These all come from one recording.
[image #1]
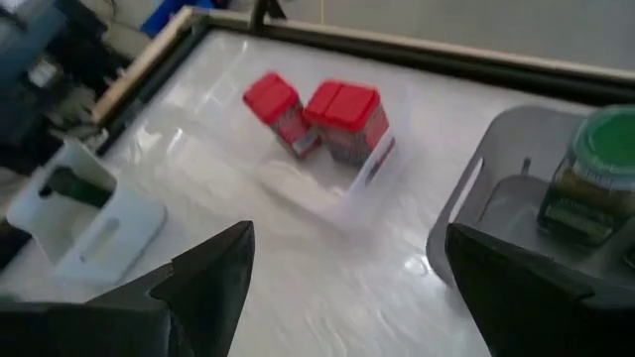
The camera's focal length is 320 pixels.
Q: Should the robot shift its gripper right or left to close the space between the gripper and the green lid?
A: right
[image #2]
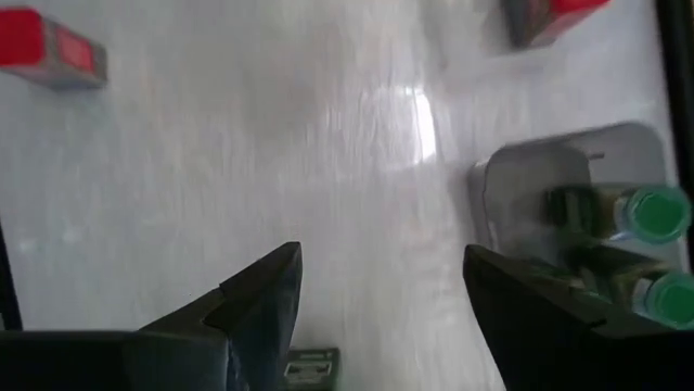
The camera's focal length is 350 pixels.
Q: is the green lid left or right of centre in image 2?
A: right
